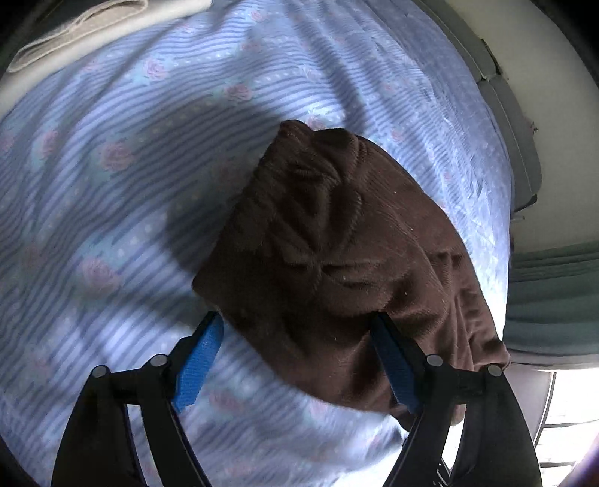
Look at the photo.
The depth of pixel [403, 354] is 75 mm.
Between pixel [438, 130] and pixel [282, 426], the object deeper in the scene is pixel [438, 130].
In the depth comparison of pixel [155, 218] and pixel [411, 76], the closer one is pixel [155, 218].
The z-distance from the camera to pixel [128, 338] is 91 mm.
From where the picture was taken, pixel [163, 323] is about 101 mm away.
